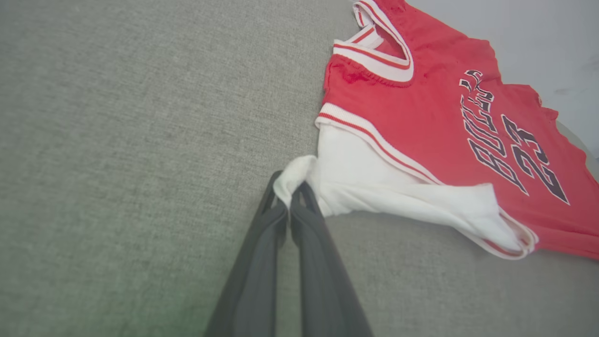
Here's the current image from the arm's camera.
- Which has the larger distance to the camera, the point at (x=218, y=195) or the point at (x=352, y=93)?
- the point at (x=352, y=93)
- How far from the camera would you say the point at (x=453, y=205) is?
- about 144 millimetres
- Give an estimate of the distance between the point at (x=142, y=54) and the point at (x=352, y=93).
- about 148 millimetres
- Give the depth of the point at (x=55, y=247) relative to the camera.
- about 86 millimetres
